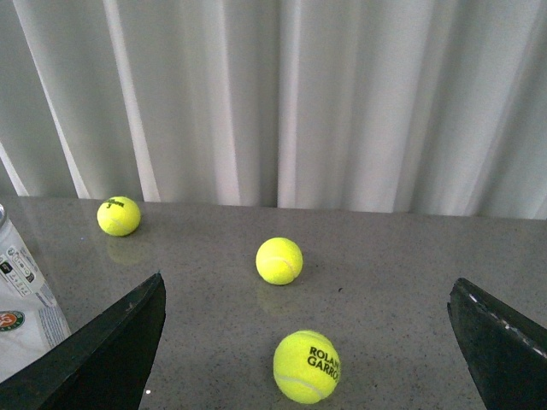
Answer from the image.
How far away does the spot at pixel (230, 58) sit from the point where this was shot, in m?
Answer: 0.540 m
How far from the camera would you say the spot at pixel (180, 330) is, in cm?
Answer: 42.8 cm
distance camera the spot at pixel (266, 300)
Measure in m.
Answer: 0.474 m
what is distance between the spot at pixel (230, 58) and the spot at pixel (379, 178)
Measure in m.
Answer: 0.349 m
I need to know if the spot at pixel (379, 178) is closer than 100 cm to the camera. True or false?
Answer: true
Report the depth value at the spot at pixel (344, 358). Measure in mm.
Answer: 394 mm
